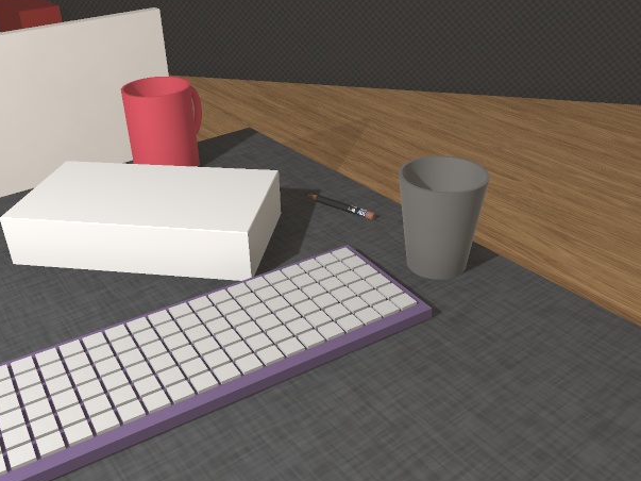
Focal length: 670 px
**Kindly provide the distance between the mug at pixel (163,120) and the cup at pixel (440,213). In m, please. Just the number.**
0.387

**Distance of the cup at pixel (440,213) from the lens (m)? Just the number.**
0.597

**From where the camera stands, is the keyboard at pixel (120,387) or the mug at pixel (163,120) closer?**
keyboard

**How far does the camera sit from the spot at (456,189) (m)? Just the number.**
0.658

